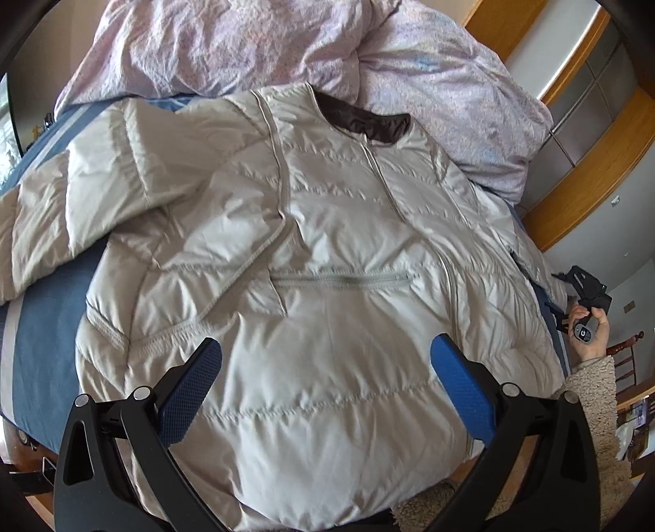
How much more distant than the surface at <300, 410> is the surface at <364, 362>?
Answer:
2.4 cm
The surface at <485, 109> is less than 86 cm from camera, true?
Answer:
yes
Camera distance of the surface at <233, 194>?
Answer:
20.9 cm
